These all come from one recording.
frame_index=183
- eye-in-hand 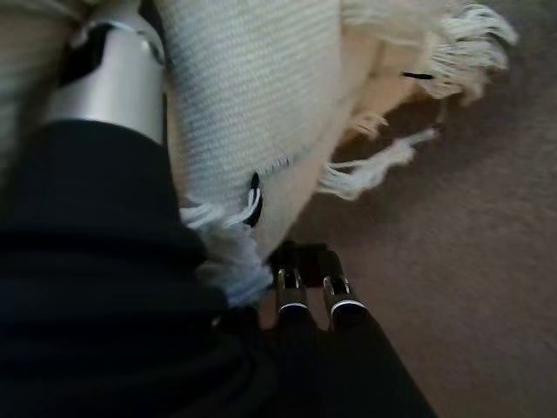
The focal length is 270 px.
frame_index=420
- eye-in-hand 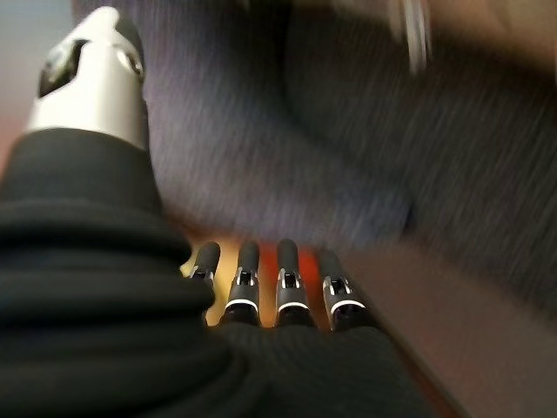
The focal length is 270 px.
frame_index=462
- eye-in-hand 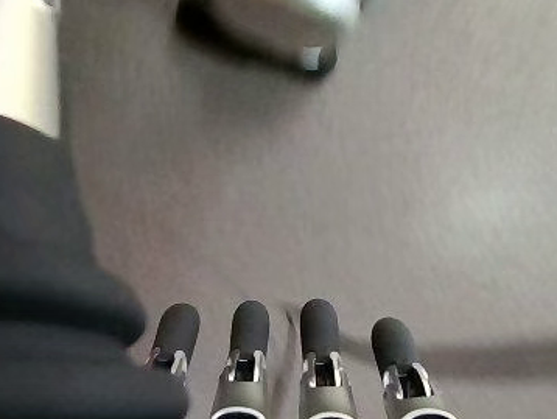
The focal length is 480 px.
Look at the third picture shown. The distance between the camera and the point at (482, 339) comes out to 60cm.
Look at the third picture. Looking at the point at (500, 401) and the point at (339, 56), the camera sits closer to the point at (339, 56).
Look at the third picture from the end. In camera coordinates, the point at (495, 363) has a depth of 19cm.
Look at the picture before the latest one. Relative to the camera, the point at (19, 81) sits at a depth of 63cm.
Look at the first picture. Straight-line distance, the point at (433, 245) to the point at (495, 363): 9cm.
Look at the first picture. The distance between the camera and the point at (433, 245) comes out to 18cm.
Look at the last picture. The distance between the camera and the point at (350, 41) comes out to 52cm.
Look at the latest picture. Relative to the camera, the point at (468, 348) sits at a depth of 60cm.
